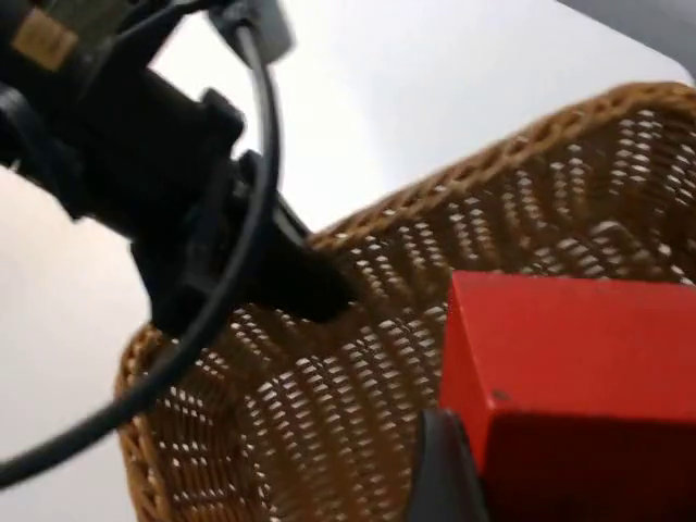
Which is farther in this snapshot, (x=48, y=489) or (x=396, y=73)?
(x=396, y=73)

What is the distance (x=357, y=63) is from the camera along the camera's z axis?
0.64 metres

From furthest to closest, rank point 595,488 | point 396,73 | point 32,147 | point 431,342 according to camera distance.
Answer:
point 396,73
point 431,342
point 32,147
point 595,488

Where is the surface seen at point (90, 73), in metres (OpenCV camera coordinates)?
(-0.084, -0.068, 0.220)

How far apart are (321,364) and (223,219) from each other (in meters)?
0.16

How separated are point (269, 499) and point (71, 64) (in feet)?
0.80

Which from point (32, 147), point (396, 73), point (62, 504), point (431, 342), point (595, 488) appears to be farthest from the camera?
point (396, 73)

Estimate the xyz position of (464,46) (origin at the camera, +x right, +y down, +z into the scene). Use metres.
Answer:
(0.107, -0.213, 0.606)

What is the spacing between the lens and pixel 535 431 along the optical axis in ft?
0.30

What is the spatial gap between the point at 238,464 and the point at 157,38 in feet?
0.76

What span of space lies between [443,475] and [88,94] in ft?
0.60

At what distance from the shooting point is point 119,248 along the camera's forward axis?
2.004 ft

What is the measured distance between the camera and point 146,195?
240 mm

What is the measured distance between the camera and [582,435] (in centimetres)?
9.3

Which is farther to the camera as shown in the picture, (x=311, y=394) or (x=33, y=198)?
(x=33, y=198)

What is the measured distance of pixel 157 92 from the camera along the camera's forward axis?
0.24m

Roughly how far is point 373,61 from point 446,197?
0.35 m

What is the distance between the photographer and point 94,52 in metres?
0.22

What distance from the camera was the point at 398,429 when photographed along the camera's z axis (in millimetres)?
359

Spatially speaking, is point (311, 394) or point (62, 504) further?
point (62, 504)

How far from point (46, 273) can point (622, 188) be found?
0.51m

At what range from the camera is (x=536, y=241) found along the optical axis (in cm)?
35.2

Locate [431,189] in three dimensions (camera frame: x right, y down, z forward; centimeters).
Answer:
(4.1, -4.4, 31.9)
